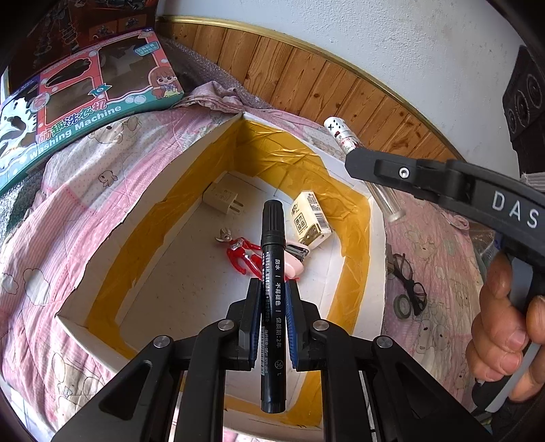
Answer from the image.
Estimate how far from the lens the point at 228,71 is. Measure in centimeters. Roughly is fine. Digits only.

45

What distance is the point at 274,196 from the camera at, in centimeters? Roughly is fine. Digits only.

35

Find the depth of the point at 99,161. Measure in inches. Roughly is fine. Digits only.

9

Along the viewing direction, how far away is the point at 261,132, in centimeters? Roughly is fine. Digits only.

27

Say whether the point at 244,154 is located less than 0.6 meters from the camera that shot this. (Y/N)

Y

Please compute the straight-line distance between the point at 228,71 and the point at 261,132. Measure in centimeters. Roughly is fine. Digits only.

38

